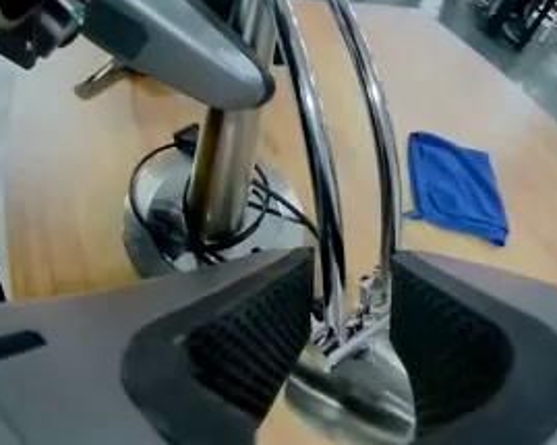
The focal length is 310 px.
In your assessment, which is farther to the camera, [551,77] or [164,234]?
[551,77]

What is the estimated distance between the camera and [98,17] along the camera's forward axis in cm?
9.4

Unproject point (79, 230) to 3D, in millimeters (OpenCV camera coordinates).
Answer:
(-171, 16, 270)

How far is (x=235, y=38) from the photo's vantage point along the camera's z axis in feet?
0.357

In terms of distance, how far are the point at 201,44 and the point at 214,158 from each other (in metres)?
0.096

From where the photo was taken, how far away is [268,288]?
99mm

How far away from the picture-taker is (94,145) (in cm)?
31.0

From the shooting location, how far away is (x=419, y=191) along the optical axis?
35.6 centimetres

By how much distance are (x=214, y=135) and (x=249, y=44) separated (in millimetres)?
68

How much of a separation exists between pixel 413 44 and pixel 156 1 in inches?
26.97

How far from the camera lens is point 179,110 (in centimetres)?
35.3

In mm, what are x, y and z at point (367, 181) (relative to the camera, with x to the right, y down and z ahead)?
(103, -46, 360)

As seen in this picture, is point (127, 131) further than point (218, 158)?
Yes

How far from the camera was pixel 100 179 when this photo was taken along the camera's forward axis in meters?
0.296

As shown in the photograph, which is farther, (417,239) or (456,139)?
(456,139)

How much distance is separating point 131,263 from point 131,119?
0.538 feet

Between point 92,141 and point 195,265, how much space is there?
0.589ft

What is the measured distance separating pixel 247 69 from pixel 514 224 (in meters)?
0.425

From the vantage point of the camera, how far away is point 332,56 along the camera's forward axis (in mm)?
488

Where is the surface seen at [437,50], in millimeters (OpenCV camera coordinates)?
(379, -397, 602)

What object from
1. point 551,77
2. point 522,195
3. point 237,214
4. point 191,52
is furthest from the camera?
point 551,77

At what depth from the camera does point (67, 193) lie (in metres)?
0.281

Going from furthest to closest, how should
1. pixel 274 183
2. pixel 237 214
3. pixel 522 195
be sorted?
1. pixel 522 195
2. pixel 274 183
3. pixel 237 214
